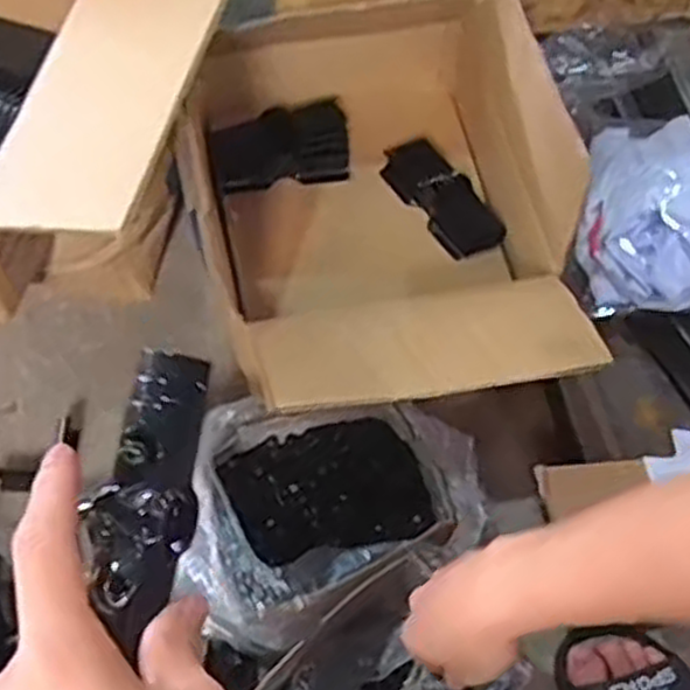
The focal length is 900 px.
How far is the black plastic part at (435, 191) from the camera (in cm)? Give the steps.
Edges: (395, 146), (488, 250)
Physical span ≈ 13.9 cm
Span in pixels = sqrt((488 - 395)^2 + (250 - 146)^2) = 140 px
Depth = focal length * physical span / span in pixels = 900 * 13.9 / 140 = 89.4 cm
